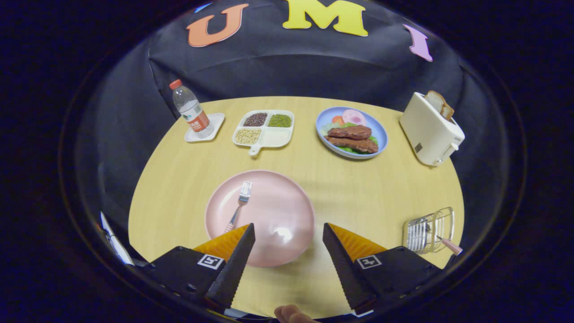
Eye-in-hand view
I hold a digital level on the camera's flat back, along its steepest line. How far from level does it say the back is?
~33 degrees

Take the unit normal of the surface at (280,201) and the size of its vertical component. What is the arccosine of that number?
~3 degrees

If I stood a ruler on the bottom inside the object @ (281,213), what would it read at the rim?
~1.9 centimetres

